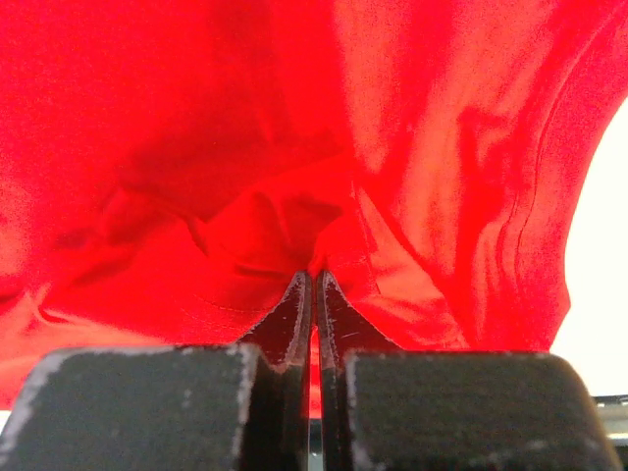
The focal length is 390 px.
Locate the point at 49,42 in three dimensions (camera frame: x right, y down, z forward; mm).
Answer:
(-97, -67, 140)

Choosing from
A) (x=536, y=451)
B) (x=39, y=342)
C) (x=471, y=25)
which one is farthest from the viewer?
(x=39, y=342)

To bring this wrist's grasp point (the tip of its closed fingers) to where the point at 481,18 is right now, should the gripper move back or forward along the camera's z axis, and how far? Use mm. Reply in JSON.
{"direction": "back", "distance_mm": 26}

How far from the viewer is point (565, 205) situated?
143 mm

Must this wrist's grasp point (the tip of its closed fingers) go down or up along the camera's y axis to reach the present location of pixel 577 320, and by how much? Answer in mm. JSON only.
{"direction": "down", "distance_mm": 30}

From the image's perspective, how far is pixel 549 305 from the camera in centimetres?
16.6

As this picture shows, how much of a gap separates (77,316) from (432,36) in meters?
0.193

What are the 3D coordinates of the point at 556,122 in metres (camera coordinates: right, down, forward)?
(0.087, -0.037, 0.134)

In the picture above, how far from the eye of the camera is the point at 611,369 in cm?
20.0

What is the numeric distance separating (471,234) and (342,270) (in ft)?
0.181

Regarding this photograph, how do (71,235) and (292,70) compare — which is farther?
(71,235)

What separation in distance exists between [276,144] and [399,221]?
0.058 m

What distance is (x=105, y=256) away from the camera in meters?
0.176

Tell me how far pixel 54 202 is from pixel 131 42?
0.083 metres

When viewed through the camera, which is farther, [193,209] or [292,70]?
[193,209]

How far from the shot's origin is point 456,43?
0.418ft

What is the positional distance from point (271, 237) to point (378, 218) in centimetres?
4.5

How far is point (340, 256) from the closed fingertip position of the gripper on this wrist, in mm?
16

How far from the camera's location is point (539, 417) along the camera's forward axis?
0.029m

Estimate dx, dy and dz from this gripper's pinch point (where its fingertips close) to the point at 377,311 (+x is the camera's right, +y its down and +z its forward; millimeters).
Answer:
(30, 22, 25)

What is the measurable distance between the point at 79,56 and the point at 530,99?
0.540ft

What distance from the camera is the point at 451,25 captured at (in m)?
0.125

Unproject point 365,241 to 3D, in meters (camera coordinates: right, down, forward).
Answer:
(0.021, 0.006, 0.156)

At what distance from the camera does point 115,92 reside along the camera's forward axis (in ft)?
0.481

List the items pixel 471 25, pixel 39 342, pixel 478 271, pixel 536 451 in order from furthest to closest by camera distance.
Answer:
pixel 39 342 > pixel 478 271 > pixel 471 25 > pixel 536 451

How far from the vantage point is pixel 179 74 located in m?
0.141

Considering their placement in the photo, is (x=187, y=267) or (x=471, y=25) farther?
(x=187, y=267)
